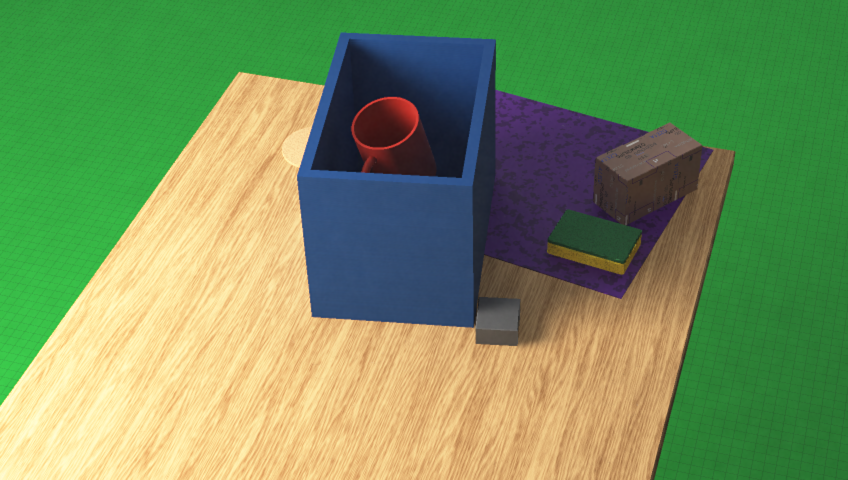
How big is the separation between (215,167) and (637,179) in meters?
0.586

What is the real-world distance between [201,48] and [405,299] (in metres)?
2.239

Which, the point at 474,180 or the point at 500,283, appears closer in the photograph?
the point at 474,180

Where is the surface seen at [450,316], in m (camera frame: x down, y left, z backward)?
(0.093, -0.032, -1.791)

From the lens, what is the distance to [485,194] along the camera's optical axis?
186.1cm

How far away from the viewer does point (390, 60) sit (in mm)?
1905

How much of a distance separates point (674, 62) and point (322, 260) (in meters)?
2.195

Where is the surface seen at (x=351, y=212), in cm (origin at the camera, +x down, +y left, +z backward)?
(-3.2, 8.3, -170.2)

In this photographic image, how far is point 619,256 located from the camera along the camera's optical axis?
1.852m

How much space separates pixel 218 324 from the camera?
1.818 metres

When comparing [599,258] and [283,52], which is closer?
[599,258]

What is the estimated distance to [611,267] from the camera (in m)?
1.860

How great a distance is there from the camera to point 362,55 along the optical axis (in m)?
1.905

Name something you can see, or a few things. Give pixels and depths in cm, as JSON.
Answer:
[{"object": "block", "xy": [497, 321], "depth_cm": 176.9}, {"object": "box", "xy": [646, 173], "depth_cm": 190.0}]

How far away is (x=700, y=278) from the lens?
185.6 centimetres

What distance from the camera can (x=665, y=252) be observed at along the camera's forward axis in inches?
74.63

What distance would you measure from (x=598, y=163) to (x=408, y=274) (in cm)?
33.0

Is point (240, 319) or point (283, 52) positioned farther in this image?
point (283, 52)
